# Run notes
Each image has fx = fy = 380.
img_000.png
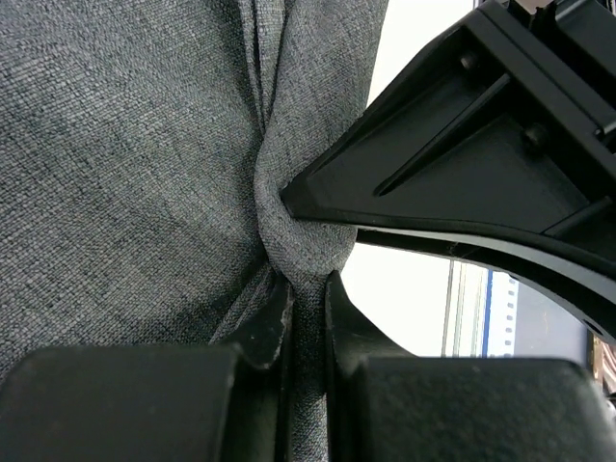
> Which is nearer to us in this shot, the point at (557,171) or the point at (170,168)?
the point at (557,171)
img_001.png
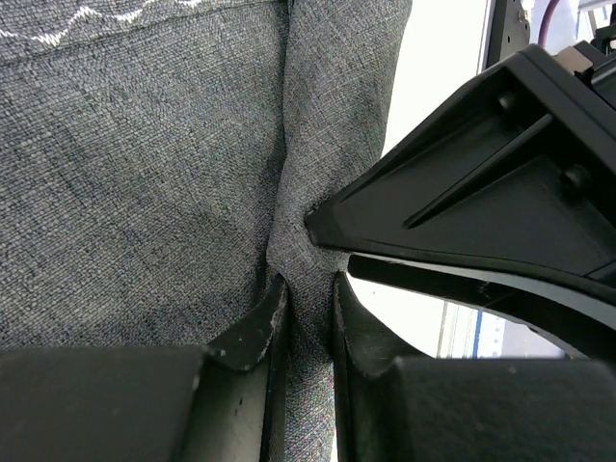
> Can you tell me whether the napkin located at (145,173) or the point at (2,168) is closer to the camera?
the point at (2,168)
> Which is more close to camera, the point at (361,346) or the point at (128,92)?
the point at (361,346)
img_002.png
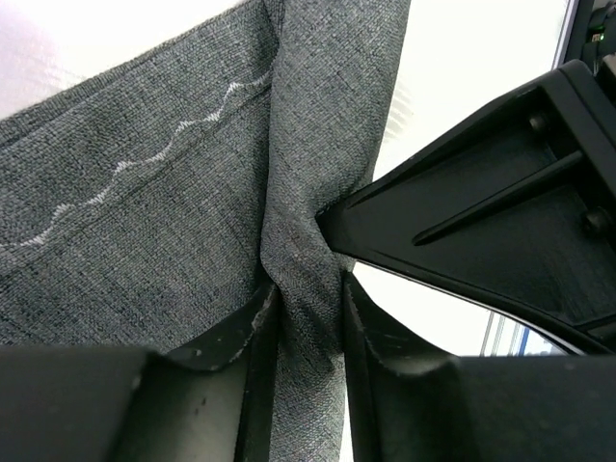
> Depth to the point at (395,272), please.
approximately 4.7 inches
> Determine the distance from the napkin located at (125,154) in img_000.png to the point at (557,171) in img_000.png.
approximately 4.8 inches
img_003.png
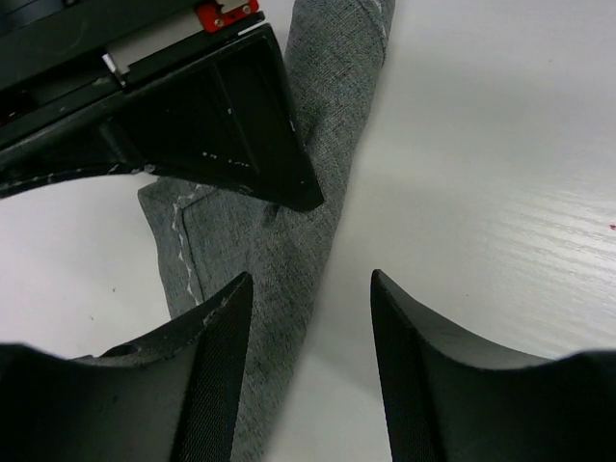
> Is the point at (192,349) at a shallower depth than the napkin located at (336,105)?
yes
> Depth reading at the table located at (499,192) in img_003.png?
approximately 6.7 inches
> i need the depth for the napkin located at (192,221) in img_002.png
approximately 4.9 inches
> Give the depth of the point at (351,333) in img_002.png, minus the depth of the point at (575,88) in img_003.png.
-2.0 inches
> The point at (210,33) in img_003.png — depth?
approximately 4.6 inches
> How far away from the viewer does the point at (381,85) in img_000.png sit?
approximately 8.1 inches
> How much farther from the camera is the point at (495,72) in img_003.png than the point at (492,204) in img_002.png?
3.0 inches
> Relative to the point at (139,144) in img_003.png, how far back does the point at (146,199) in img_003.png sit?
approximately 5.0 inches
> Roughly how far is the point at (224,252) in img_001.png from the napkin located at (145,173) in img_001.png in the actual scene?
approximately 1.5 inches
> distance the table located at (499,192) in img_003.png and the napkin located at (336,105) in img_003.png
approximately 3.4 inches
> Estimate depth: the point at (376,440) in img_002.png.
approximately 2.7 inches
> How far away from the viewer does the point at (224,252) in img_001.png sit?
approximately 5.3 inches
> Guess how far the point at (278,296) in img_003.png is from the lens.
approximately 7.2 inches
